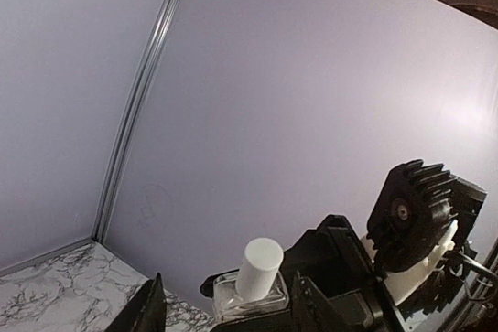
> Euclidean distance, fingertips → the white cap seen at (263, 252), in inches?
~1.1 in
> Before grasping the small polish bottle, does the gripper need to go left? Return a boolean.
false
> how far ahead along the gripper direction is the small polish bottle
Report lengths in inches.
~0.8 in
